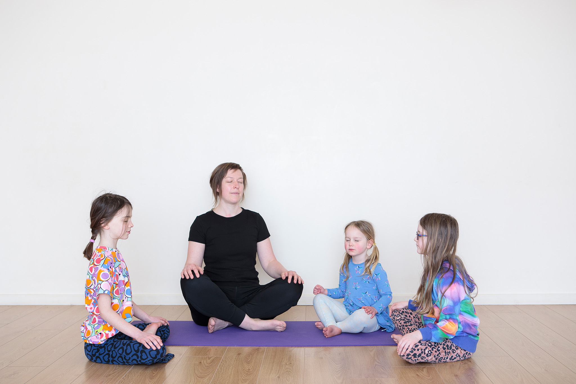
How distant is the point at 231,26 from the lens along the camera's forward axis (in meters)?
2.80

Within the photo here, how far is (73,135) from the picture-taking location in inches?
113

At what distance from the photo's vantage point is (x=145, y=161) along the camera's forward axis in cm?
284

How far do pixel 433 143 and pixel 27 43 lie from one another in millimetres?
2918

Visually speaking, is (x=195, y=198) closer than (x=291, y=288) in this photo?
No

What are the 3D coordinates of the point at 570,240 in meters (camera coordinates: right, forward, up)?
(1.96, 2.83, -0.33)

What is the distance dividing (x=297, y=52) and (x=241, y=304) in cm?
170

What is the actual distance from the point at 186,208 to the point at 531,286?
2.46m

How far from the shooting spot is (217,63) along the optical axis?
2814 millimetres

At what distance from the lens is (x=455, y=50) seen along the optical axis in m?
2.80

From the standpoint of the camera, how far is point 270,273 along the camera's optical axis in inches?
101

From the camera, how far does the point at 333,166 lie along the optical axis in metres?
2.83

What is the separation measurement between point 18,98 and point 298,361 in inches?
103

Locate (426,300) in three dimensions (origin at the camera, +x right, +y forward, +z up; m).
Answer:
(0.67, 1.98, -0.52)

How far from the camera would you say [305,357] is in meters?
1.93

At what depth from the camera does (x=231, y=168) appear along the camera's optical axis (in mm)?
2521

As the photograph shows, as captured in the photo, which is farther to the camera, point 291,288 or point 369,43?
point 369,43

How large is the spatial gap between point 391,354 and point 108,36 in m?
2.70

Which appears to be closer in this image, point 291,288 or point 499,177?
point 291,288

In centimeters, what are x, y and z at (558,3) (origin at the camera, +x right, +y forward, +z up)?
(186, 280, 129)

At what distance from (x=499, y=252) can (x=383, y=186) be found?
93 cm
